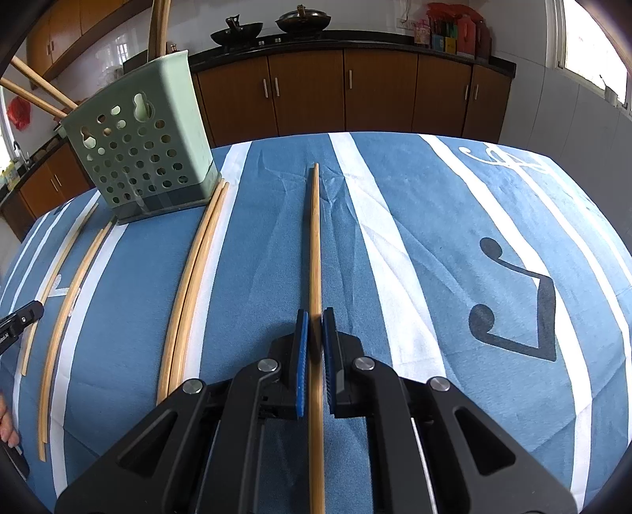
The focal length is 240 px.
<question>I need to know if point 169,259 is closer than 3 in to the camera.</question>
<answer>No.</answer>
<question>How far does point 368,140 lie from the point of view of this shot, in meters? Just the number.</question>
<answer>0.282</answer>
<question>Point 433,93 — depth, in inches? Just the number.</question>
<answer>42.0</answer>
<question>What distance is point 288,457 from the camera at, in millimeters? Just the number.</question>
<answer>85</answer>
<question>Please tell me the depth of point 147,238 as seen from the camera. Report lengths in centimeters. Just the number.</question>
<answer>18.9</answer>
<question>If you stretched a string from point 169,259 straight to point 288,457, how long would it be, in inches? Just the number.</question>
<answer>6.4</answer>
